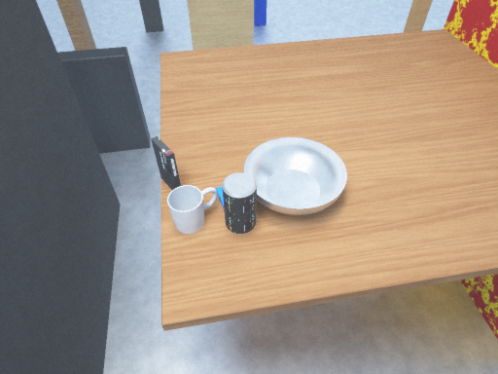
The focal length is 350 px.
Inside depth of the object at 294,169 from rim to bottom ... 6 centimeters
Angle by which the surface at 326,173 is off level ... 38 degrees
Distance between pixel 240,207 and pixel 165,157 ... 20 centimeters
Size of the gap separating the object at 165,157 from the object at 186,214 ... 5 centimeters
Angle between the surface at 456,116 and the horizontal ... 0 degrees
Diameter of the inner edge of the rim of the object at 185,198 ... 7 centimeters
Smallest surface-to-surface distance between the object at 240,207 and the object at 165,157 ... 13 centimeters
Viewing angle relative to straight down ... 43 degrees
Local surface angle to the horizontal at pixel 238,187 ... 0 degrees
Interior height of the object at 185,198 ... 7 centimeters
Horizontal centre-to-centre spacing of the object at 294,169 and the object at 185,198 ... 25 centimeters
